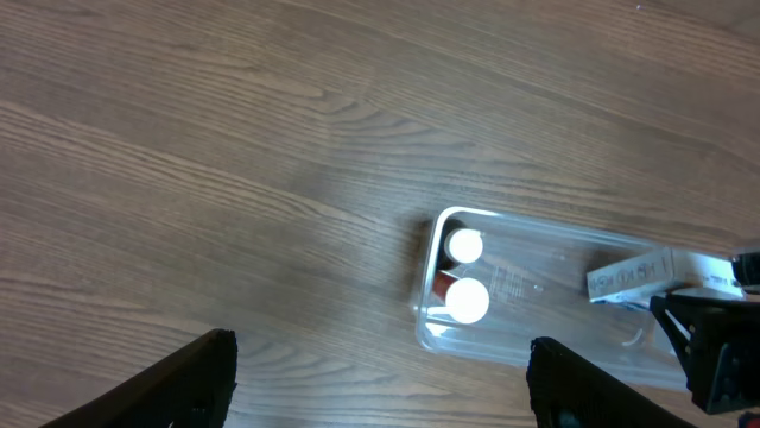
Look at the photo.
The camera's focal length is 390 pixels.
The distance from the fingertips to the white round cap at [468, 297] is 22 centimetres.
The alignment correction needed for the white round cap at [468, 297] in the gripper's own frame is 7 centimetres right and 12 centimetres down.
